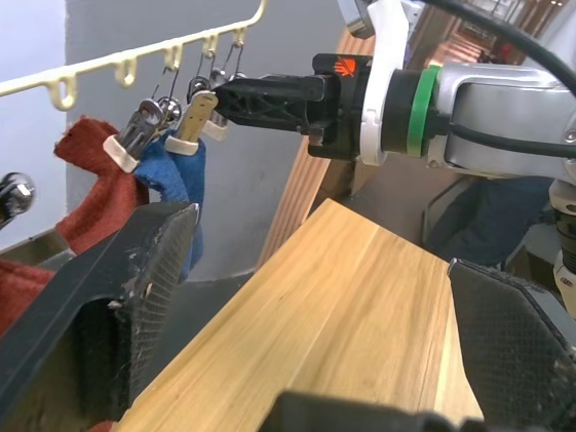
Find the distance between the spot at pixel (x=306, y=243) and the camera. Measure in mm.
595 mm

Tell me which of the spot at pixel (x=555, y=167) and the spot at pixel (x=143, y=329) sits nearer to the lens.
the spot at pixel (x=143, y=329)

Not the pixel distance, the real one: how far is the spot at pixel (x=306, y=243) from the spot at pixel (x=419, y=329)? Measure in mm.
199 mm

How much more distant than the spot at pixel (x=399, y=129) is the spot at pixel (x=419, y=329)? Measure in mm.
270 mm

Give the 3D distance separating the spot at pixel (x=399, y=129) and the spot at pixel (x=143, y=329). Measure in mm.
180 mm

